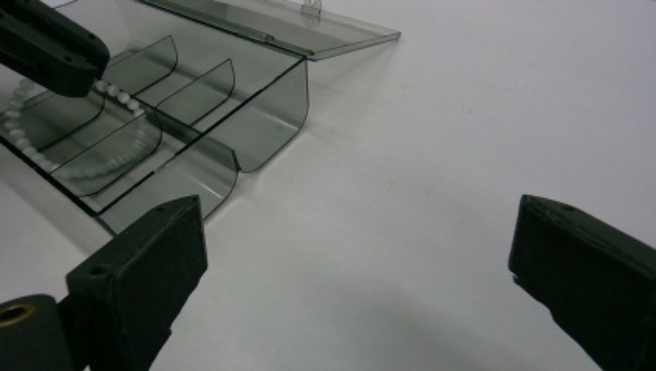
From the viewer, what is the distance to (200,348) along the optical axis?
128mm

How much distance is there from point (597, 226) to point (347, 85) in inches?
7.22

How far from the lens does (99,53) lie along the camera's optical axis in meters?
0.17

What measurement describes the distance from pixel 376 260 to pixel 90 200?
0.15m

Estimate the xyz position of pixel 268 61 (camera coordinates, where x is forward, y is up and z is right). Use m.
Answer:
(0.193, 0.071, -0.034)

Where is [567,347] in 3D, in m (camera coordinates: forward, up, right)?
(0.123, -0.060, 0.089)

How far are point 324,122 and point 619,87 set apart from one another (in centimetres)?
19.7

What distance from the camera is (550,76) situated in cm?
23.2

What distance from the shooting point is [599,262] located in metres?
0.07

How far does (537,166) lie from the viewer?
18.0cm

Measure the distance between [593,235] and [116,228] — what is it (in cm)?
13.9

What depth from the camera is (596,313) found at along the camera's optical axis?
68mm

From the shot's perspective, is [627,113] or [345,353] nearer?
[345,353]

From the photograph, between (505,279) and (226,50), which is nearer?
(505,279)

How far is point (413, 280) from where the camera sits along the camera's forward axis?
14.2cm

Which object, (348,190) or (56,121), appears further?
(56,121)

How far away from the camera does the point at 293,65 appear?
0.555 feet

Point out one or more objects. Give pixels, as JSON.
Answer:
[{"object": "bead string", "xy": [95, 163]}]
